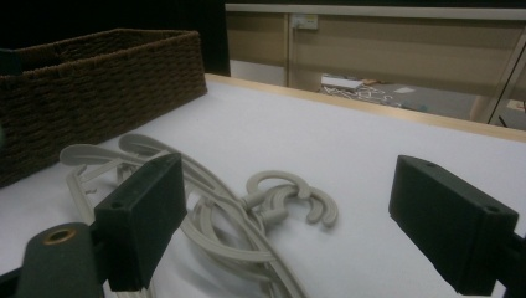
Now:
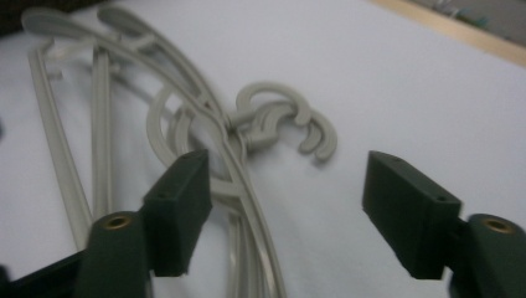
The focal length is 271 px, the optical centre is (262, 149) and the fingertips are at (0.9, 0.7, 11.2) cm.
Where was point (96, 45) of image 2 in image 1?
[120, 163]
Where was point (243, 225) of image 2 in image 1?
[276, 289]
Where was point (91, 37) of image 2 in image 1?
[119, 158]
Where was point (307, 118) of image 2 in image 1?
[307, 193]
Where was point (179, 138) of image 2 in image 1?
[204, 225]
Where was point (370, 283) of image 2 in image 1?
out of view
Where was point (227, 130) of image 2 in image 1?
[245, 210]
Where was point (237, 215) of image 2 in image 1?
[268, 281]
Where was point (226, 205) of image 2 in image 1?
[256, 274]
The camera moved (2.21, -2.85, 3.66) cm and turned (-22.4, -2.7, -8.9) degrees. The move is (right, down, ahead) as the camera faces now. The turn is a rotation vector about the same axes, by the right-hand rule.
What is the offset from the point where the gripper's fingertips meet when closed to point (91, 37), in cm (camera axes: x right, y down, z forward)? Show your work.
Same point in image 1: (119, 158)
Lens distortion: small
With the camera's turn undone = (119, 158) rotated by (22.4, 2.7, 8.9) degrees = (133, 26)
Shift in x = 133 − 91 = 42 px
Pixels from centre = 133 − 262 = -129 px
Depth = (focal length × move right − pixels from centre × move ahead) ÷ shift = (271 × 2.21 − (-129) × 3.66) ÷ 42 = (598.91 − (-472.14)) ÷ 42 = 1071.05 ÷ 42 = 25.5 cm
Right of the camera ≈ -16.3 cm
Down from the camera ≈ -10.6 cm
Offset = (right, down, depth) − fingertips = (-16.3, -10.6, 25.5) − (0.9, 0.7, 11.2) = (-17.2, -11.3, 14.3) cm
Between the fingers? no
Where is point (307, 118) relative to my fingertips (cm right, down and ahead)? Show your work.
Same point in image 1: (307, 193)
Lens distortion: small
With the camera's turn undone = (307, 193) rotated by (22.4, 2.7, 8.9) degrees = (322, 94)
Shift in y = 94 − 118 = -24 px
Pixels from centre = 94 − 149 = -55 px
Depth = (focal length × move down − pixels from centre × move ahead) ÷ shift = (271 × (-2.85) − (-55) × 3.66) ÷ (-24) = (-772.35 − (-201.3)) ÷ (-24) = -571.05 ÷ (-24) = 23.8 cm
Right of the camera = (x − centre x) × depth ÷ focal length = (307 − 262) × 23.8 ÷ 271 = 4.0 cm
Down from the camera = (y − centre y) × depth ÷ focal length = (118 − 149) × 23.8 ÷ 271 = -2.7 cm
Offset = (right, down, depth) − fingertips = (4.0, -2.7, 23.8) − (0.9, 0.7, 11.2) = (3.1, -3.4, 12.6) cm
Between the fingers? no
